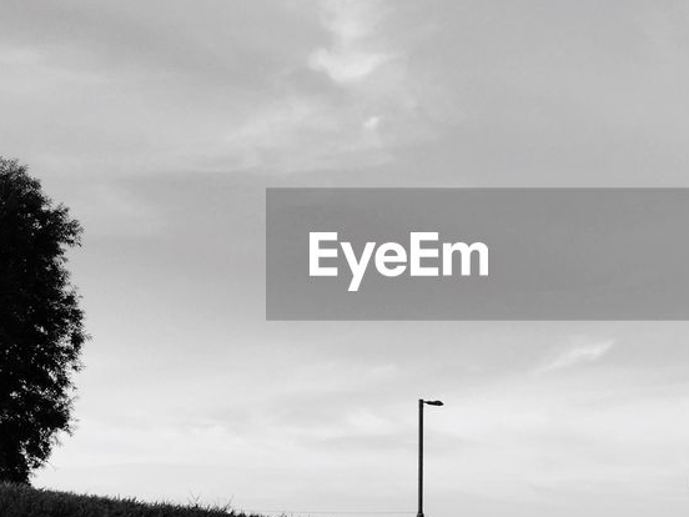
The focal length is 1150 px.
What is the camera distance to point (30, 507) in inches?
401

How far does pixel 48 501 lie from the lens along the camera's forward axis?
10490 mm

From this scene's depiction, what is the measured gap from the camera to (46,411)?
31849 millimetres

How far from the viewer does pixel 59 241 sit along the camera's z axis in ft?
108

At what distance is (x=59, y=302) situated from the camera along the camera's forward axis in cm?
3223
